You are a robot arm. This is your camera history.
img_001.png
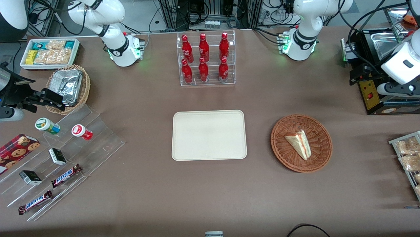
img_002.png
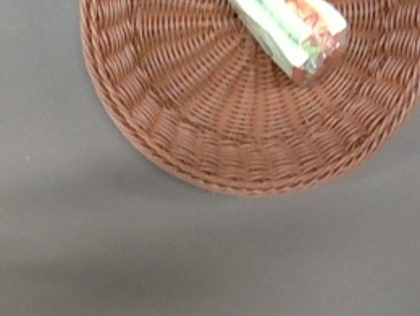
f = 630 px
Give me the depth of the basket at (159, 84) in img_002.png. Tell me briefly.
0.568 metres.

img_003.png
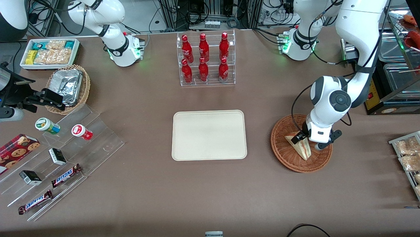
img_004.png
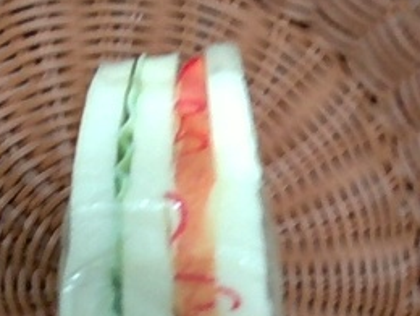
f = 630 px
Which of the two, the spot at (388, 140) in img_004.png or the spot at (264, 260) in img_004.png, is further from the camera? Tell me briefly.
The spot at (388, 140) in img_004.png is more distant.

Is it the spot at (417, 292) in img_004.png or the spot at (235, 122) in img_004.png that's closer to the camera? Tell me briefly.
The spot at (235, 122) in img_004.png is nearer.

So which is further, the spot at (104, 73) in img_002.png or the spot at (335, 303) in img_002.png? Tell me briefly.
I'd go with the spot at (335, 303) in img_002.png.

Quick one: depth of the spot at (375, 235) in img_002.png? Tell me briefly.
Estimated at 0.615 metres.

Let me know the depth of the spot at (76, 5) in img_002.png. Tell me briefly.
I'd estimate 0.561 metres.

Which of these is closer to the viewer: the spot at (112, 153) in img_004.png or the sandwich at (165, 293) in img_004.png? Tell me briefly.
the sandwich at (165, 293) in img_004.png

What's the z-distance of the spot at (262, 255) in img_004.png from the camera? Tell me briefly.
Maybe 0.151 metres.

